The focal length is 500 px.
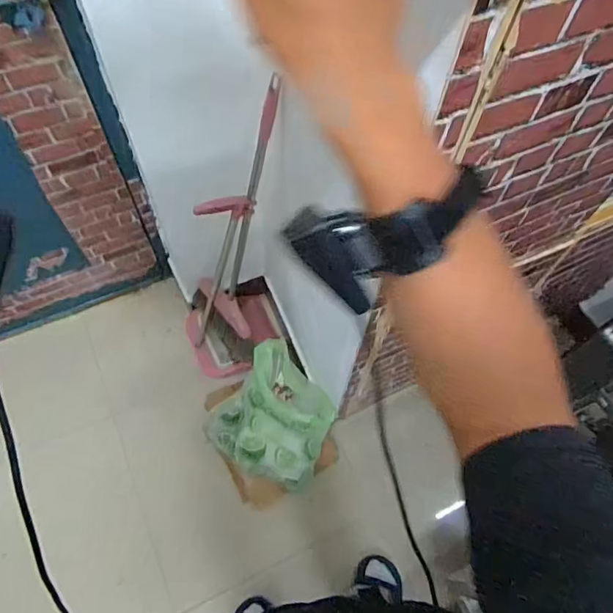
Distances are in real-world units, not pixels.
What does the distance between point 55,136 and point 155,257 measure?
0.551 m

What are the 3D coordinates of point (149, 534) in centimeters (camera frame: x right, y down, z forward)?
(-44.4, 64.6, 141.6)

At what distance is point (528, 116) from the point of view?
512mm

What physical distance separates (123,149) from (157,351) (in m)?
0.799

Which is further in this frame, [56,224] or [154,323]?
[154,323]

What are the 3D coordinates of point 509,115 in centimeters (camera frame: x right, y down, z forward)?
(20.2, -19.1, 49.9)

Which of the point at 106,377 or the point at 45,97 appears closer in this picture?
the point at 45,97

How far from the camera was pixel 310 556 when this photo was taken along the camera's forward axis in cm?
136.0

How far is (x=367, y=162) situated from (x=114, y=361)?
1.667 metres

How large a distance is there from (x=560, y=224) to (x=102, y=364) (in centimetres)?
147.7

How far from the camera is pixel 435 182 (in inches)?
10.12

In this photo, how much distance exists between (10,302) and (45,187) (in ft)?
1.466

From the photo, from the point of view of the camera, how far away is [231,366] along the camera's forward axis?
1.507 meters

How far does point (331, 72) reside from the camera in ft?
0.769

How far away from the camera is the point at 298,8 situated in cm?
22.1

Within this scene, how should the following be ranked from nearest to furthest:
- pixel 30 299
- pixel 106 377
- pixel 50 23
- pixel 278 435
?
pixel 50 23 < pixel 278 435 < pixel 30 299 < pixel 106 377

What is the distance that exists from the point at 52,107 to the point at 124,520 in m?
1.093

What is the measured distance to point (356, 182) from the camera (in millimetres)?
259

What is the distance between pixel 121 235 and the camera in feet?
4.784

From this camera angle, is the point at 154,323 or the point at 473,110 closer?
the point at 473,110

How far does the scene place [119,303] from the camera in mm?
1687

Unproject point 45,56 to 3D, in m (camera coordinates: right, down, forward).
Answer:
(-0.497, -0.474, 0.949)

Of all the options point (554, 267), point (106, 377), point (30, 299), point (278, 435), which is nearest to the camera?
point (554, 267)
